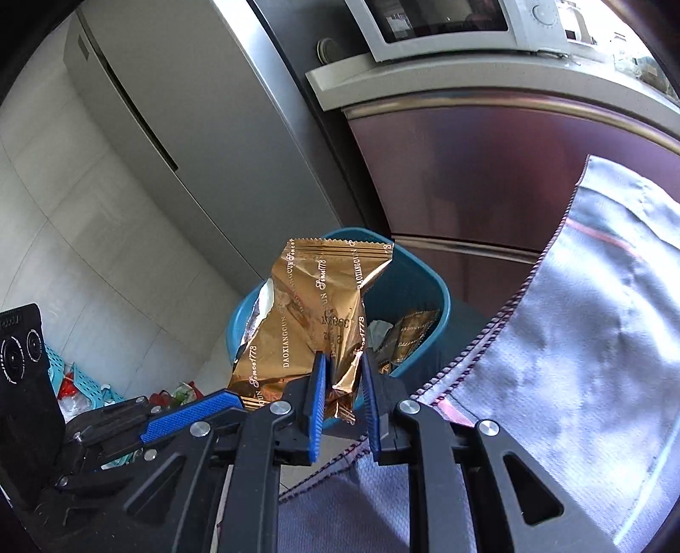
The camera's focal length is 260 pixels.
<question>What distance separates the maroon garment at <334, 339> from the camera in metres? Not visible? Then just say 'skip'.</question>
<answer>skip</answer>
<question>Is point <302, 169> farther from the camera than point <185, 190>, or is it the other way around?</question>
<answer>I'd go with point <185, 190>.</answer>
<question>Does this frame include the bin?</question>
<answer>Yep</answer>
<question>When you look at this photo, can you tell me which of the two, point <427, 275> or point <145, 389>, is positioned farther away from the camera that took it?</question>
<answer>Point <145, 389> is further away.</answer>
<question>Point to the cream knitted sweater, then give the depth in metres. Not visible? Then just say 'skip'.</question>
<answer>skip</answer>
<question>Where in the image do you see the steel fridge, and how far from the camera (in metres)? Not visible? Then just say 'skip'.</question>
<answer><170, 149>, 0.531m</answer>
